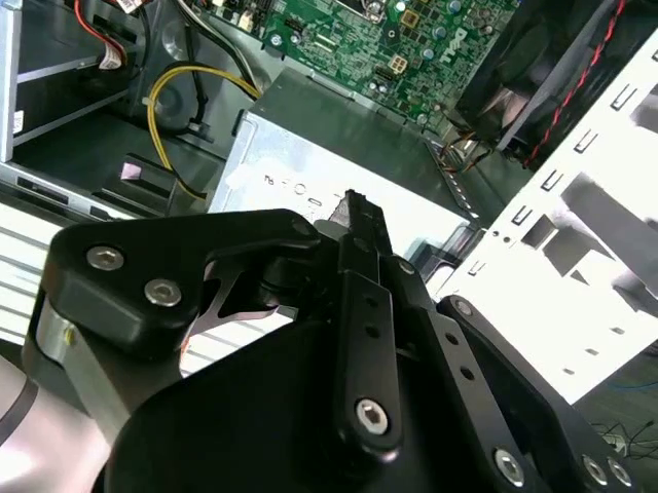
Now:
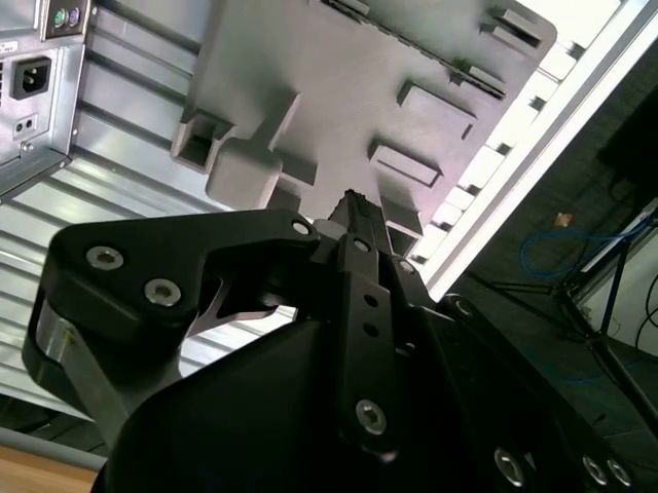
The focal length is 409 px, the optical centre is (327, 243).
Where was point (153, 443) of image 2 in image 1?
on the gripper
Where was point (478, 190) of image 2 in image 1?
out of view
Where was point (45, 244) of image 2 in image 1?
hidden
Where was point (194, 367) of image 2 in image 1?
hidden
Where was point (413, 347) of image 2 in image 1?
on the gripper
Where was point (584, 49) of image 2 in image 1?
out of view
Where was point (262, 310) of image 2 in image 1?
on the gripper
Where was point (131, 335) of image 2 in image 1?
on the gripper
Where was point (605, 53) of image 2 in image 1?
out of view
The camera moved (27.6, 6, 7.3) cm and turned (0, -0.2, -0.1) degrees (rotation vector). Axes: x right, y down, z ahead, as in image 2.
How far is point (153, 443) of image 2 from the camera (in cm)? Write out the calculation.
In image 1: it moves with the camera, so can't triangulate
Depth by eye ≈ 5.4 cm
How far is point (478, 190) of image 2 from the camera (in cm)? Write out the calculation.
In image 1: out of view, so can't triangulate
Depth by eye ≈ 34.1 cm
